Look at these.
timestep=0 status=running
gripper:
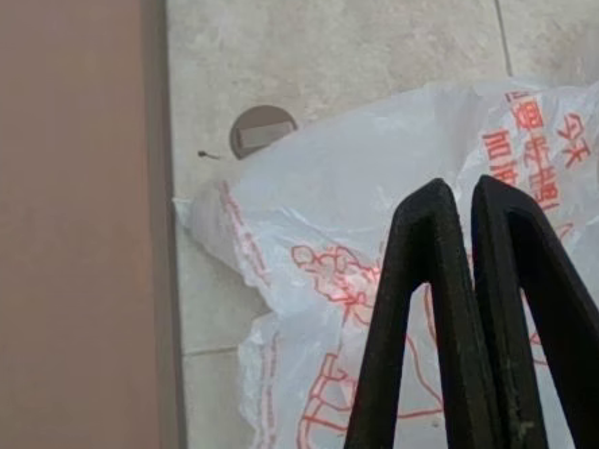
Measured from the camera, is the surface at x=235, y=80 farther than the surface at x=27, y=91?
Yes.

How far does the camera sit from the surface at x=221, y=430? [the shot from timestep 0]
67.9 cm.

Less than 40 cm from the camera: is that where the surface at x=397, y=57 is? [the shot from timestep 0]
No.

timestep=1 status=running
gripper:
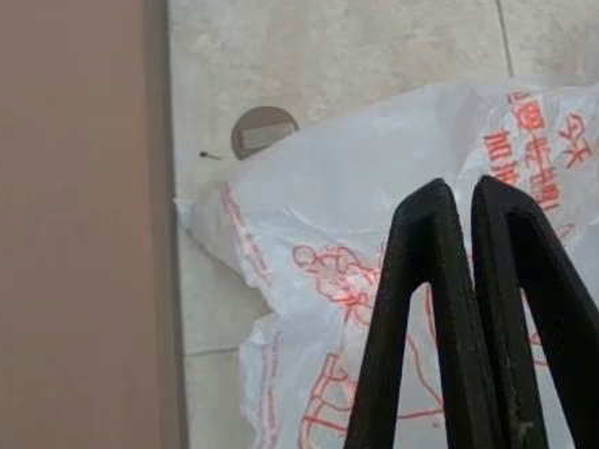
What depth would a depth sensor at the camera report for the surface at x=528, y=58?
78.3 cm.

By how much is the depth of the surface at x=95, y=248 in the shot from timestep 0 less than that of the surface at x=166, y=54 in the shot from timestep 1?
21.9 cm.

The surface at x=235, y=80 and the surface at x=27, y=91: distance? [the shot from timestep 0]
29.5 cm.

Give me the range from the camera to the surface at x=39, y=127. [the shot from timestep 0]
52.5 cm.

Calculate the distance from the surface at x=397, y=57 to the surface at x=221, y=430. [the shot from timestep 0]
36.1 cm.

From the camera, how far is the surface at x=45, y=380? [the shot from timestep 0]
48.4 cm.

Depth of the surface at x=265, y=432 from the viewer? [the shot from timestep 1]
59.7 cm.

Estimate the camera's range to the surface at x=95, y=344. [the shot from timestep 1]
54.7 cm.

